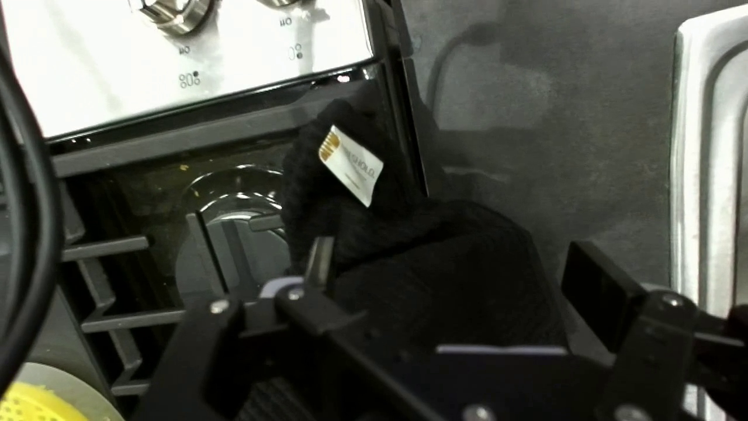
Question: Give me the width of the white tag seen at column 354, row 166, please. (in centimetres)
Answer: Best guess: 2.4 cm.

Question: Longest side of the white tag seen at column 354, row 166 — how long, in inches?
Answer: It's about 1.5 in long.

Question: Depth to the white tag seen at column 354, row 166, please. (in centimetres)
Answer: The depth is 23.0 cm.

